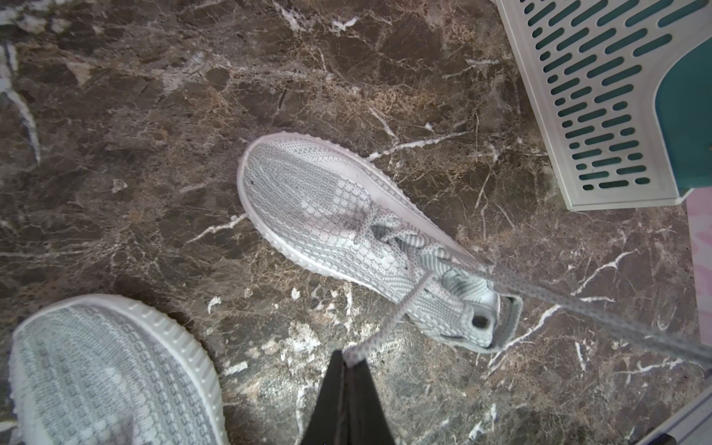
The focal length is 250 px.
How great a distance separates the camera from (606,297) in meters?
0.332

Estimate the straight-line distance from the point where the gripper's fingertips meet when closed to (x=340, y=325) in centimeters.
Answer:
12.9

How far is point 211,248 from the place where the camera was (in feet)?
0.622

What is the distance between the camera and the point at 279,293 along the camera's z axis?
0.204m

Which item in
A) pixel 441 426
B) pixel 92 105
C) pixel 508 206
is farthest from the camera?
pixel 508 206

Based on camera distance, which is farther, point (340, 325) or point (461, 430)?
point (461, 430)

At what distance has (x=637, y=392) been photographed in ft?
1.153

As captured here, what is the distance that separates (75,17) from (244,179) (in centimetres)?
14.6

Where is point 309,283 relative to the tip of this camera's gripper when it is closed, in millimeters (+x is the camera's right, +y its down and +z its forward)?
(-33, -2, 117)

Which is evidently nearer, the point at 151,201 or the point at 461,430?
the point at 151,201

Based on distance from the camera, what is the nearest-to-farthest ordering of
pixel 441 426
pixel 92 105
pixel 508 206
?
pixel 92 105, pixel 441 426, pixel 508 206

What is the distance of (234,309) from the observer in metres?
0.194

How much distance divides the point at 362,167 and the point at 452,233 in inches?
4.80

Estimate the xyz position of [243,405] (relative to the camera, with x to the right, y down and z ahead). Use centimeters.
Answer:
(-8.1, 13.5, 19.5)

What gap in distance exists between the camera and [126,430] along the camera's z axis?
146 mm

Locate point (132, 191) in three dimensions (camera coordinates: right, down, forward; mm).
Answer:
(-151, -20, 175)

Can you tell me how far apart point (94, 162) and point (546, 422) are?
50.1 centimetres

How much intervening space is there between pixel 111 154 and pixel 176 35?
0.309 feet

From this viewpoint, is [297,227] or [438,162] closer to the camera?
[297,227]

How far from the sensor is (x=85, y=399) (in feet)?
0.467

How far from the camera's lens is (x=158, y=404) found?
14.6 centimetres

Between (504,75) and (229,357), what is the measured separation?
38.1 cm

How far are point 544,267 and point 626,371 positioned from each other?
210mm

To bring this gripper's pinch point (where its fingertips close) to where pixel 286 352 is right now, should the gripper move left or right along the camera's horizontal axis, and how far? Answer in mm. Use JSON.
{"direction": "left", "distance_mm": 50}

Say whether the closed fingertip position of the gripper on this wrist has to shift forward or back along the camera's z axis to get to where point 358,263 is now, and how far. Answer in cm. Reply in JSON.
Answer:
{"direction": "forward", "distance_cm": 10.0}

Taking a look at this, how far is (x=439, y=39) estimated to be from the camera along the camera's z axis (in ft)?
0.841

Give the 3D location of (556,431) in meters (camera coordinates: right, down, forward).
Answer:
(0.253, 0.237, 0.300)
